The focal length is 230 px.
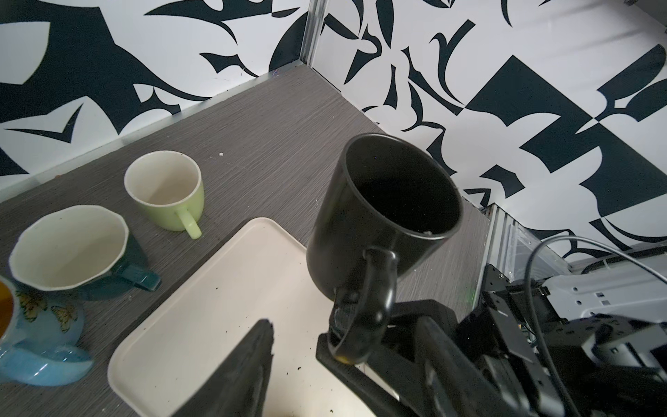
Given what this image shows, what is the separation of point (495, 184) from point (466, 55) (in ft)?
1.121

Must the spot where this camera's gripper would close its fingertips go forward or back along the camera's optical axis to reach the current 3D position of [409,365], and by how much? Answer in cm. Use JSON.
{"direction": "forward", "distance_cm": 3.3}

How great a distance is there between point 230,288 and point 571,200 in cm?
80.7

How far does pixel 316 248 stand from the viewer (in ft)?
0.528

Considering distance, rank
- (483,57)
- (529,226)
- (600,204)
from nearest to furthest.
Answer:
(483,57) < (600,204) < (529,226)

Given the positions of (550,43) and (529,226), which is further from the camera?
(529,226)

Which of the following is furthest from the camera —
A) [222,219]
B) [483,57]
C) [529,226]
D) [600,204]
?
[529,226]

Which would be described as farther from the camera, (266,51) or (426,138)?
(426,138)

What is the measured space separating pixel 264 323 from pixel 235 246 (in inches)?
13.51

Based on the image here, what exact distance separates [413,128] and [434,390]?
709 millimetres

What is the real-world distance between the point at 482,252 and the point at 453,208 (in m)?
0.555

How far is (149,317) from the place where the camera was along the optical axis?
0.305 m

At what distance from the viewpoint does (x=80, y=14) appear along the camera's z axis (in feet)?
0.996

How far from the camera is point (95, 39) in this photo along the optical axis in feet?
1.079

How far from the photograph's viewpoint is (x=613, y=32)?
0.409 metres

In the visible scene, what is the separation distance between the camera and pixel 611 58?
1.403 feet

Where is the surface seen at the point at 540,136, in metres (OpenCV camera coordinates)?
(0.469, -0.139, 0.552)

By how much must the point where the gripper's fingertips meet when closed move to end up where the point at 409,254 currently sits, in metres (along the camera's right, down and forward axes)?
(0.038, -0.022, 0.035)

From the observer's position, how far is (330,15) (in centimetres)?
65.3

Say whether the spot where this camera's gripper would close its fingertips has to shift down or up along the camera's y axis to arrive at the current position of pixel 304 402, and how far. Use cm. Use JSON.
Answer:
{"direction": "down", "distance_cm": 21.8}

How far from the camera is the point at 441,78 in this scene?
0.595 m

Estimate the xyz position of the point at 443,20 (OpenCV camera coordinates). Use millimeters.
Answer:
(228, -377, 526)

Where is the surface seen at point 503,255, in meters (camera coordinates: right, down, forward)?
(0.424, 0.138, 0.615)

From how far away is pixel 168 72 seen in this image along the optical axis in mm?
437

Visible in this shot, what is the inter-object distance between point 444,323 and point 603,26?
59.6 cm

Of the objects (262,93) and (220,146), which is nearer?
(220,146)

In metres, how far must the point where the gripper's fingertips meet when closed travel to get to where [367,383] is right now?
0.063
